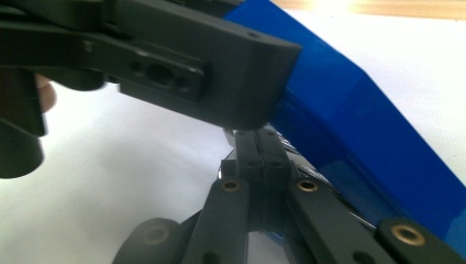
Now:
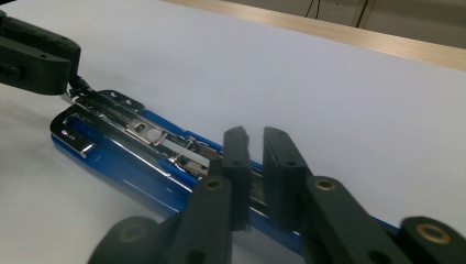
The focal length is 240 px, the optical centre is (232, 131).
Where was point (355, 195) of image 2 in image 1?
out of view
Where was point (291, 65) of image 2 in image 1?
out of view
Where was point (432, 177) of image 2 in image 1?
out of view
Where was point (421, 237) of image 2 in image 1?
on the gripper
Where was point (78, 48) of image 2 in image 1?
moved
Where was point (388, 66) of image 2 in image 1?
out of view
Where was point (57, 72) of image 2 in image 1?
moved
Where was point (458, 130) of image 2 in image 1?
out of view
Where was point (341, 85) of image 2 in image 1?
out of view
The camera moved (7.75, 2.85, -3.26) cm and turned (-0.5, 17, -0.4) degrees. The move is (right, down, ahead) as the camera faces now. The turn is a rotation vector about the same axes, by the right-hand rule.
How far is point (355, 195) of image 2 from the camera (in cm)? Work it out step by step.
Match in image 1: out of view, so can't triangulate
Depth ≈ 14.2 cm
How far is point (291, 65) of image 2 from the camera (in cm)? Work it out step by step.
Match in image 1: out of view, so can't triangulate
Depth ≈ 23.9 cm
